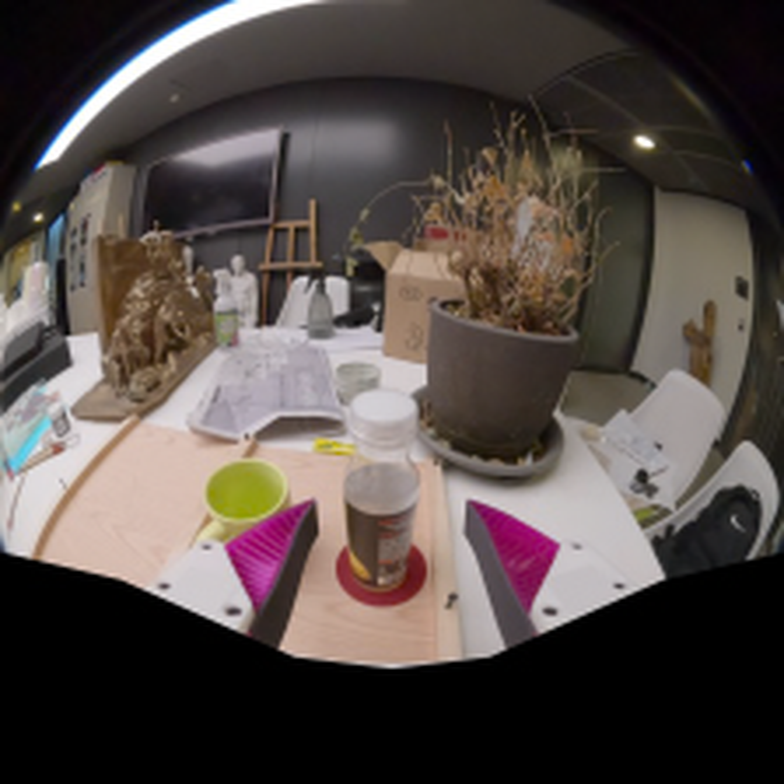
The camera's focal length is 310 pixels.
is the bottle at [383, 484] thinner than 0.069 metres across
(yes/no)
Yes.
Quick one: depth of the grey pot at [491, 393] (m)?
0.367 metres.
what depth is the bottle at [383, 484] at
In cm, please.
18.1 centimetres.
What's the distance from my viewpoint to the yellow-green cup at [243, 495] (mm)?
266 millimetres.
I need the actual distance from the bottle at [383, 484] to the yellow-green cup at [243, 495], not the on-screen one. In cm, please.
17.4 centimetres.
